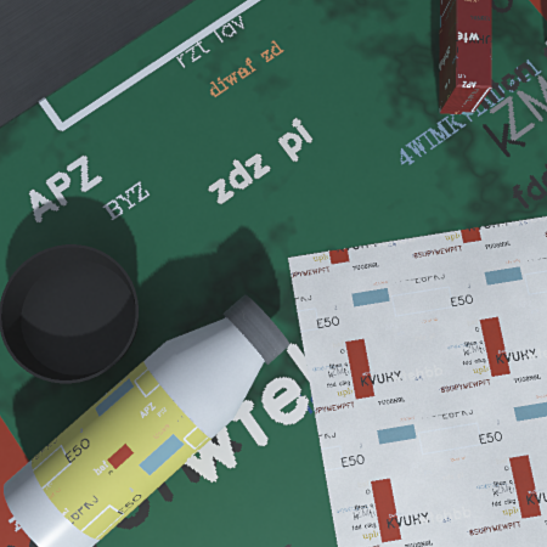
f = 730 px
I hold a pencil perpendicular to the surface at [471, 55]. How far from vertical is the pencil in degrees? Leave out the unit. 0
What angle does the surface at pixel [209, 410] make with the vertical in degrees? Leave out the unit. 53
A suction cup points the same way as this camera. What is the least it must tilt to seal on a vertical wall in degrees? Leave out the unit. 80
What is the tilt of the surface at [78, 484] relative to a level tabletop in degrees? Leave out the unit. 1
